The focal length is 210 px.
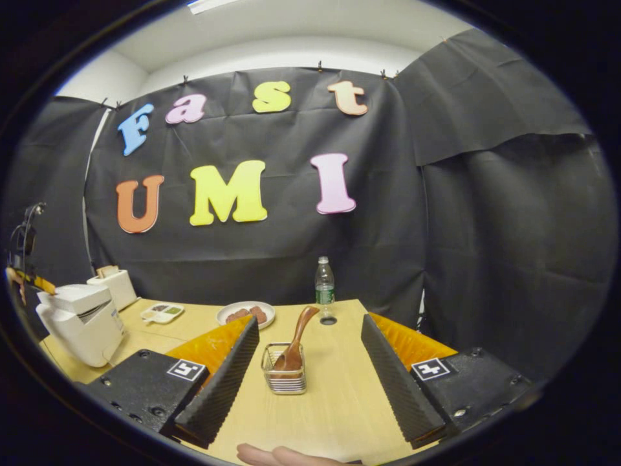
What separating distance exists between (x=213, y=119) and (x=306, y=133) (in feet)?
1.621

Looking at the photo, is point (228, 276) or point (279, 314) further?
point (228, 276)

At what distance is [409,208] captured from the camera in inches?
34.29

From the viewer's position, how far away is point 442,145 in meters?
0.683

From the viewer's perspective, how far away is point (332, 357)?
412mm

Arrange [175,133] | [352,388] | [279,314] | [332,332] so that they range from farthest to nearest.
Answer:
[175,133]
[279,314]
[332,332]
[352,388]

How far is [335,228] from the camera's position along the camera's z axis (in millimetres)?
869

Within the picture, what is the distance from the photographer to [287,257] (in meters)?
0.854

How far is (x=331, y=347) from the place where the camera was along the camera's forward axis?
0.462 meters

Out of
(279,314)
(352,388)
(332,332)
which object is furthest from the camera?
(279,314)

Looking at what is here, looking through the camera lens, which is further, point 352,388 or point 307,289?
point 307,289

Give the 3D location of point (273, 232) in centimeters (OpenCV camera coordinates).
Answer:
(-15.3, -0.5, 85.2)

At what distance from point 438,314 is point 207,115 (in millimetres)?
1596

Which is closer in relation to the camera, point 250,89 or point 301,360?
point 301,360

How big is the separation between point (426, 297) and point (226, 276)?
96.3 centimetres

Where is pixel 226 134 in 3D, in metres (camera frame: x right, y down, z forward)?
(-0.406, -0.550, 0.840)

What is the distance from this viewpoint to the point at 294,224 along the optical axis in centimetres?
85.5

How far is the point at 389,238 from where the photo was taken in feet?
2.900

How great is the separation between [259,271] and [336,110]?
0.963 meters

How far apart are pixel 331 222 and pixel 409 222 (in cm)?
37.1

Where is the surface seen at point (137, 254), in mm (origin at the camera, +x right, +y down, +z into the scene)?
(-838, 113, 729)

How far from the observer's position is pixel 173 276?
798 mm

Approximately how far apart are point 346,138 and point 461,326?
3.569ft
